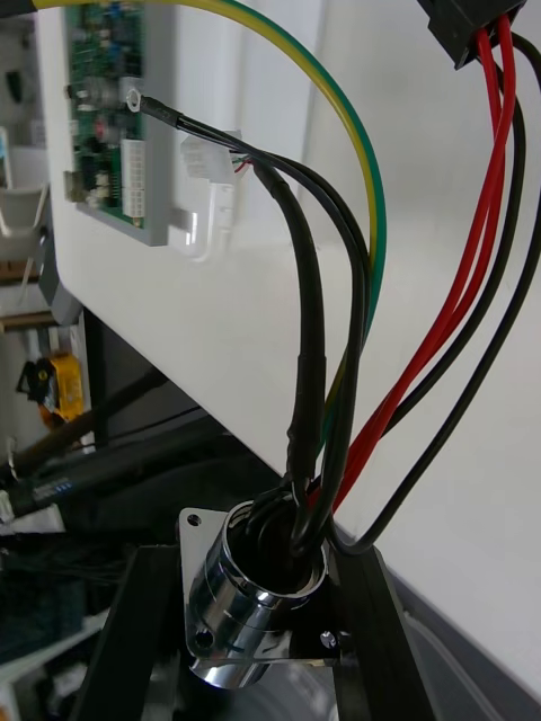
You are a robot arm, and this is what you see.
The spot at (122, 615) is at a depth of 8.0cm.
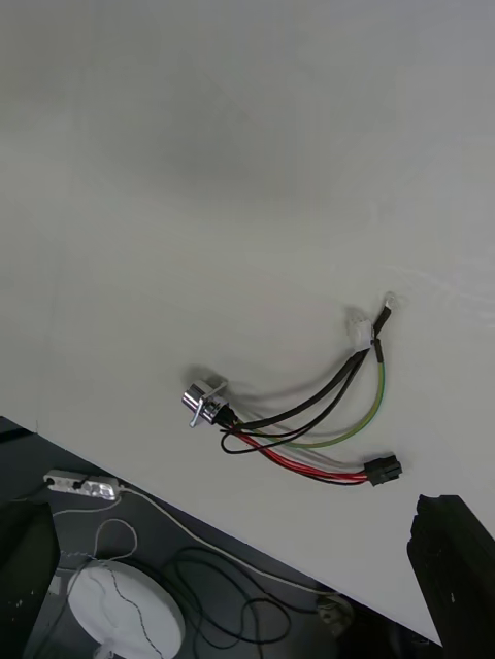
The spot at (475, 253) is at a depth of 23.0cm.
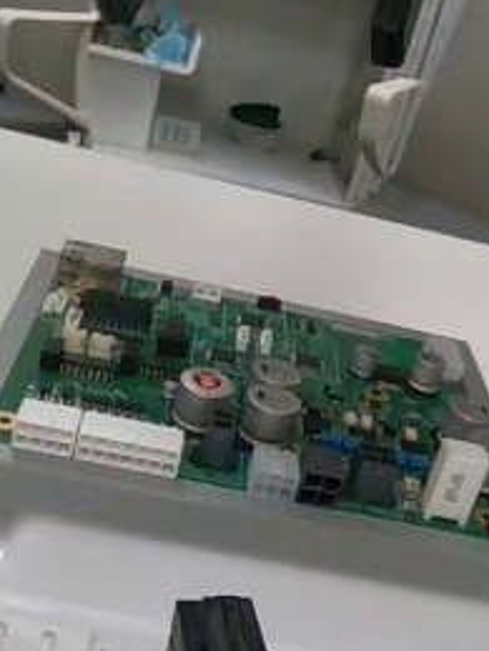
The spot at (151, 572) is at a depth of 30.2cm.
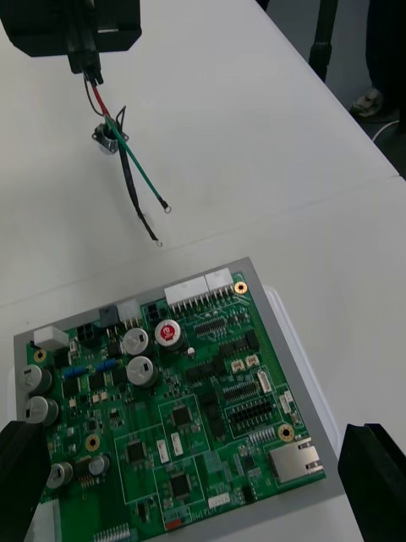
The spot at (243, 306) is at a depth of 24.2cm.
